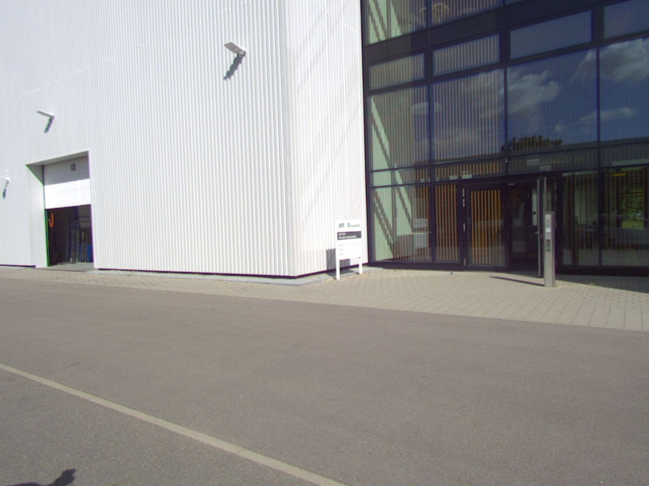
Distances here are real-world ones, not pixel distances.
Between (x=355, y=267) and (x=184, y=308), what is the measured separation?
669 cm

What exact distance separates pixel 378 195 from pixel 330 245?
3.33 metres

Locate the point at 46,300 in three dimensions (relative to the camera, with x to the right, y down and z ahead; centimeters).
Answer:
(-656, 131, 1070)

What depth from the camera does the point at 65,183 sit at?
62.2 ft

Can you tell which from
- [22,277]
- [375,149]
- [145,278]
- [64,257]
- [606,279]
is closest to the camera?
[606,279]

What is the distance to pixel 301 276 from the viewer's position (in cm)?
1184

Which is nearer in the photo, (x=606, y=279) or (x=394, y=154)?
(x=606, y=279)

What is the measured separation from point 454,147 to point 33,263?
58.6 ft

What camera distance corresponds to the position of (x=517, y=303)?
773 centimetres

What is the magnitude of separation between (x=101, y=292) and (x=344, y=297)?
656cm

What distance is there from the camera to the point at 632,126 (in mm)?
10533

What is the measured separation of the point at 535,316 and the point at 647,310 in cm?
172

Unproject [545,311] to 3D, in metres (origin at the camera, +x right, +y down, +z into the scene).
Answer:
(3.40, 1.02, 7.14)

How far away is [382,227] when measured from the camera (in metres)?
15.6

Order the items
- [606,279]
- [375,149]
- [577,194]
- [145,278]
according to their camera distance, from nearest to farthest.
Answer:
[606,279]
[577,194]
[145,278]
[375,149]

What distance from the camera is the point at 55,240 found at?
945 inches

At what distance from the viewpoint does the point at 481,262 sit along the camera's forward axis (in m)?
15.2

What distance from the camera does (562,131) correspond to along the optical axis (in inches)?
452

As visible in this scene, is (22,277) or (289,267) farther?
(22,277)

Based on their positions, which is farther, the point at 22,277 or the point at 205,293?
the point at 22,277

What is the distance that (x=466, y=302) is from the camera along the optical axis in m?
8.03

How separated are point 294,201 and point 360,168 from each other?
3679mm

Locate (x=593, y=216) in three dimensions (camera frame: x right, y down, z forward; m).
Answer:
(6.50, -0.64, 11.22)
